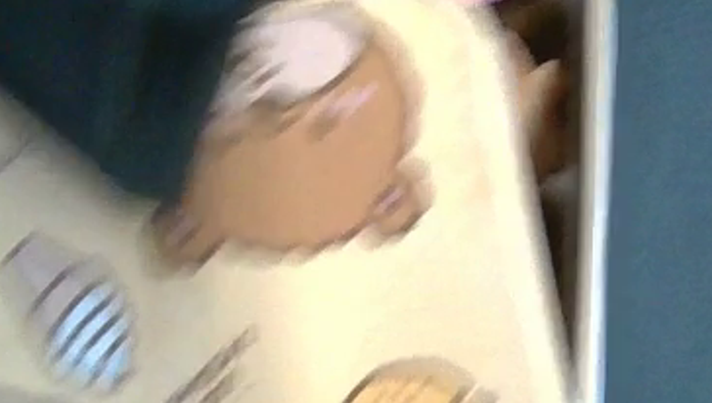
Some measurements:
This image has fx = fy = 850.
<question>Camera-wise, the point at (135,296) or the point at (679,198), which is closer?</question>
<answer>The point at (135,296).</answer>
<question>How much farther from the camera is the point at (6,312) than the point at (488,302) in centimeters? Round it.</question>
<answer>4 centimeters.</answer>
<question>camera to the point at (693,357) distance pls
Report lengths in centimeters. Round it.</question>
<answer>21 centimeters.</answer>
